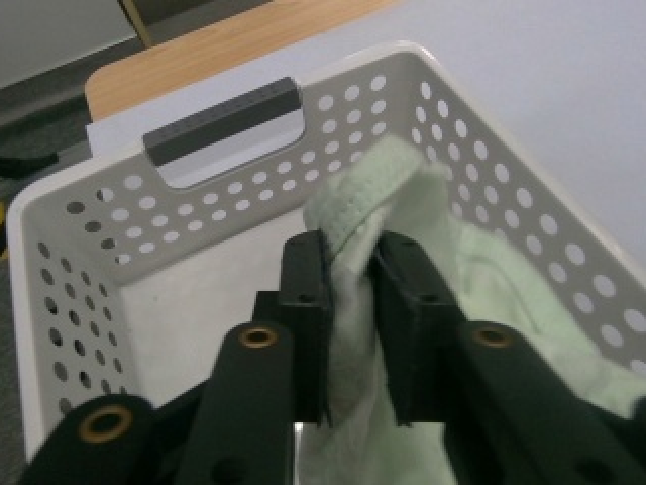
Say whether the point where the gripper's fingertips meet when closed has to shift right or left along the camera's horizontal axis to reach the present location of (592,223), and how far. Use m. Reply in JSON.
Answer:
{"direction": "right", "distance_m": 0.093}

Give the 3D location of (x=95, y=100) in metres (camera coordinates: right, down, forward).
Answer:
(-0.196, -0.123, 0.368)

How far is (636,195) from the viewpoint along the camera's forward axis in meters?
0.260

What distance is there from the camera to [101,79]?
380mm

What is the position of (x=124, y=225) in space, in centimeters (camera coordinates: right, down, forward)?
(-10.3, -0.9, 22.1)

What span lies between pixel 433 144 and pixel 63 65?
1.329 m

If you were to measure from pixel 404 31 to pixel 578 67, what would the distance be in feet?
0.418

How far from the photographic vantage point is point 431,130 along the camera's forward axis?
0.756 ft

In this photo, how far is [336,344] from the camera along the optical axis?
0.301 feet

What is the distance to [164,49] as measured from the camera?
0.393 metres

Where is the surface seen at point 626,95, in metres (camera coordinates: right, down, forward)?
(0.201, -0.097, 0.297)

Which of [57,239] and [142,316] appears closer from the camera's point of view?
[57,239]

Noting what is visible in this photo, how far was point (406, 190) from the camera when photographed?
0.120 m

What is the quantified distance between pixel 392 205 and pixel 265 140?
0.671 feet

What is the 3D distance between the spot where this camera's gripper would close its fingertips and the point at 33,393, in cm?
11.5

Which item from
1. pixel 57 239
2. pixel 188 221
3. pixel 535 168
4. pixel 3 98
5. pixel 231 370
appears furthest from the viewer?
pixel 3 98

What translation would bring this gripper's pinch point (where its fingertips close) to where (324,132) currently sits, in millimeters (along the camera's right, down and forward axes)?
(-4, -67, 122)

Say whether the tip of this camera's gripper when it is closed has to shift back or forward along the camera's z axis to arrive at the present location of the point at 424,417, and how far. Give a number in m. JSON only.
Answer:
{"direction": "back", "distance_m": 0.037}

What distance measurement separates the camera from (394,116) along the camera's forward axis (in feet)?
0.809

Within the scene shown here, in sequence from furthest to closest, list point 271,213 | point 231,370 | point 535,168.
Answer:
point 271,213 → point 535,168 → point 231,370

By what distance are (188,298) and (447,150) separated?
16.2cm

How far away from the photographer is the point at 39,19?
3.582ft

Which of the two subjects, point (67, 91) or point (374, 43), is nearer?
point (374, 43)

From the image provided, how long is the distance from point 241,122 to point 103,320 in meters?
0.120

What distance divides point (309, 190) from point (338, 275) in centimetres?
17.2

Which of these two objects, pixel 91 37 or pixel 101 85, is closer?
pixel 101 85

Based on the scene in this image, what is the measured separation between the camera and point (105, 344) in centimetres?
20.6
